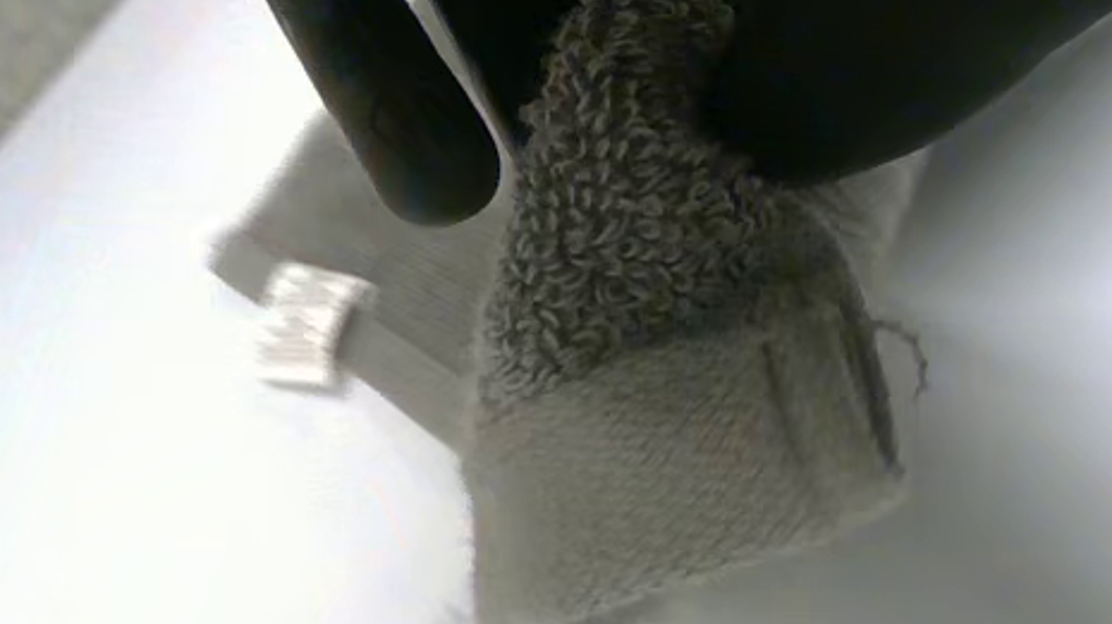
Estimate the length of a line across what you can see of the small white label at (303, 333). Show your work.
Actual size ≈ 4.7 cm
Edges: (287, 385), (324, 272)
Apparent size = √((324 − 287)² + (385 − 272)²) = 119 px
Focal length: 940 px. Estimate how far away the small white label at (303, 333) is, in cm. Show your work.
Distance = focal length × actual size / apparent size = 940 × 4.7 / 119 = 37.1 cm
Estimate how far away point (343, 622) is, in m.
0.301
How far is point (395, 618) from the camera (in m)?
0.297
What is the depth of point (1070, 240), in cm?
27.4
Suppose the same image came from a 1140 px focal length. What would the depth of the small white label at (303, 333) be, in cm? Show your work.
Distance = focal length × actual size / apparent size = 1140 × 4.7 / 119 = 45.0 cm
